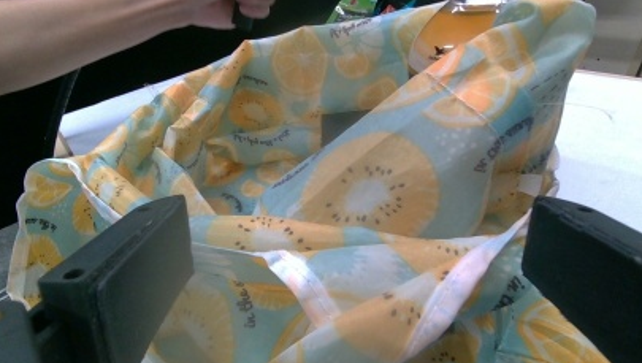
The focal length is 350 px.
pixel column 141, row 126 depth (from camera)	20 cm
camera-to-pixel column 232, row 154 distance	26 cm
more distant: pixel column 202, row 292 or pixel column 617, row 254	Pixel column 202, row 292
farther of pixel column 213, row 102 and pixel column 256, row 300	Pixel column 213, row 102
